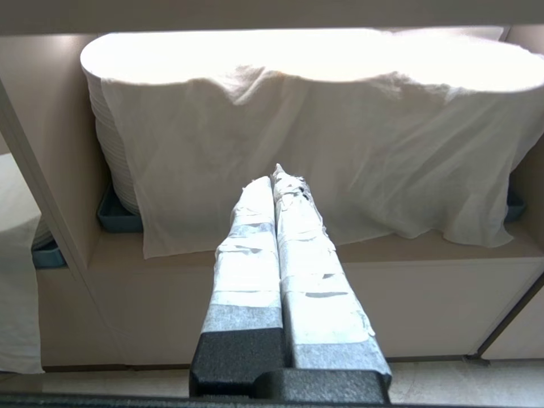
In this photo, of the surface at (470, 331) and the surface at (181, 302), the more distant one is the surface at (470, 331).
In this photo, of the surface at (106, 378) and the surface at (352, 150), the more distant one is the surface at (106, 378).
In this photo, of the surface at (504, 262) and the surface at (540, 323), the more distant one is the surface at (540, 323).
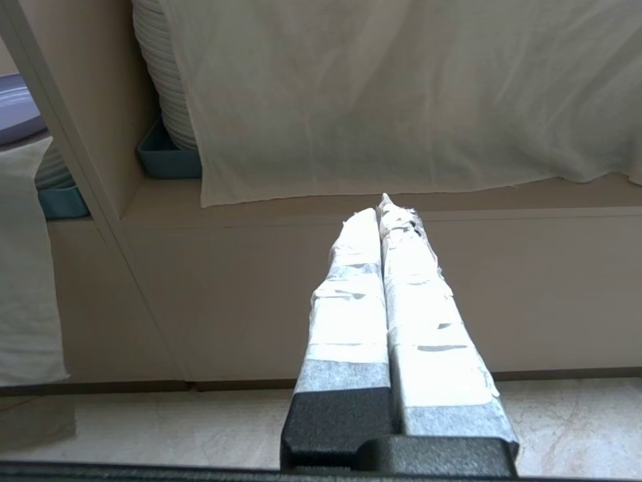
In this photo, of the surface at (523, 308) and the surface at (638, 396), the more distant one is the surface at (638, 396).
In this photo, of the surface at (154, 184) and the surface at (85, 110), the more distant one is the surface at (154, 184).
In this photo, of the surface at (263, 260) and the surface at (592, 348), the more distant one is the surface at (592, 348).
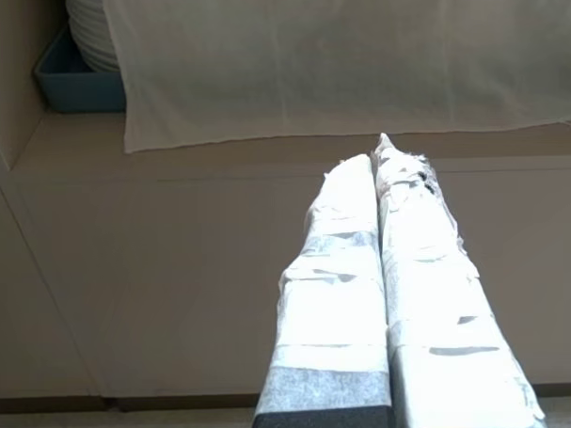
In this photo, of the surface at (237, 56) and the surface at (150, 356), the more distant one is the surface at (150, 356).
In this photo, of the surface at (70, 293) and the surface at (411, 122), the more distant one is the surface at (70, 293).
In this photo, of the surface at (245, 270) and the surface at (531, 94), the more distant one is the surface at (245, 270).
